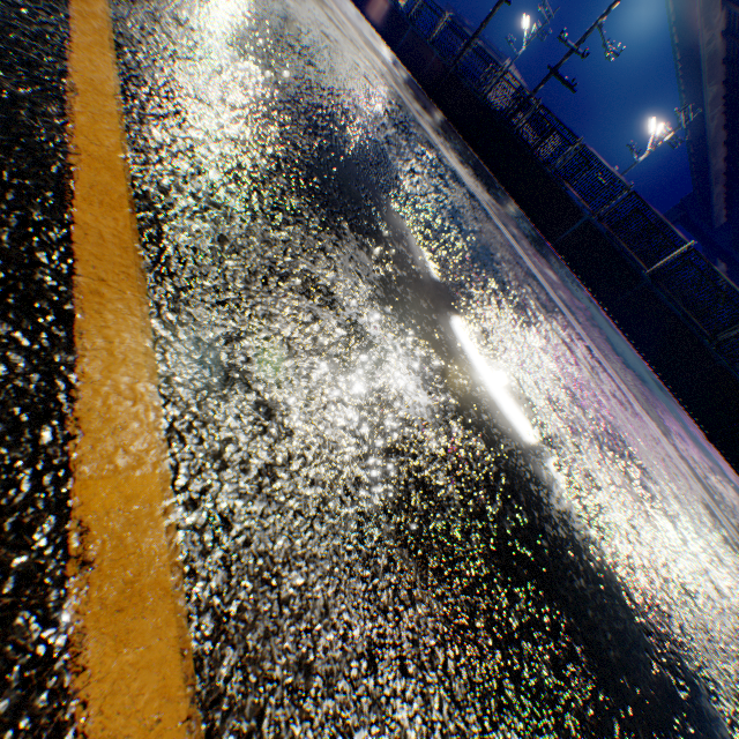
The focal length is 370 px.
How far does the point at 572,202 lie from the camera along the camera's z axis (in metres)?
12.2

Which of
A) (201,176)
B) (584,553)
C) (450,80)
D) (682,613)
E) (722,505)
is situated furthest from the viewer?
(450,80)

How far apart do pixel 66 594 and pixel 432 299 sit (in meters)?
1.93

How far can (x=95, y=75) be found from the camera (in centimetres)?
124

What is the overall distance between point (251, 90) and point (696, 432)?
10.9 meters

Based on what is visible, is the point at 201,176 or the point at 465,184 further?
the point at 465,184

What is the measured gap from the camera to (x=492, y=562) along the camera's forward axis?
1.15m

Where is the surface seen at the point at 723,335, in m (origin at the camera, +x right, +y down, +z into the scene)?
(9.04, -0.87, 9.44)

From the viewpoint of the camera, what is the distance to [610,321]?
10.8 metres

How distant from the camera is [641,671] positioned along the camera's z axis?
4.41 feet

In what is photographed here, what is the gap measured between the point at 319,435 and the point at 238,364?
11.0 inches

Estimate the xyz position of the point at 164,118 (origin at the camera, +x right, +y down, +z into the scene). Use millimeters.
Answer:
(-759, -931, 1369)

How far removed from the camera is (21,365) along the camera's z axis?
632 millimetres

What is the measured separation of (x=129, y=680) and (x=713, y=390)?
42.1 feet

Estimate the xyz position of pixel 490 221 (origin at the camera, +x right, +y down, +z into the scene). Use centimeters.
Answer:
(192, -236, 589)

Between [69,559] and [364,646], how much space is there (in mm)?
547

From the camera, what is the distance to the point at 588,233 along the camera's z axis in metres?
11.8

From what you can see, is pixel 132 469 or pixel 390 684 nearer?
pixel 132 469

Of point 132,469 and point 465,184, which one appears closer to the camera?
point 132,469

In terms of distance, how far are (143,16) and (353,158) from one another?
1380 millimetres

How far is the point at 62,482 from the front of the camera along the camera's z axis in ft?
1.90

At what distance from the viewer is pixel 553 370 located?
305 cm

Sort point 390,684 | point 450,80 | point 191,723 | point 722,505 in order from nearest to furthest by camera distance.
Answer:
point 191,723
point 390,684
point 722,505
point 450,80
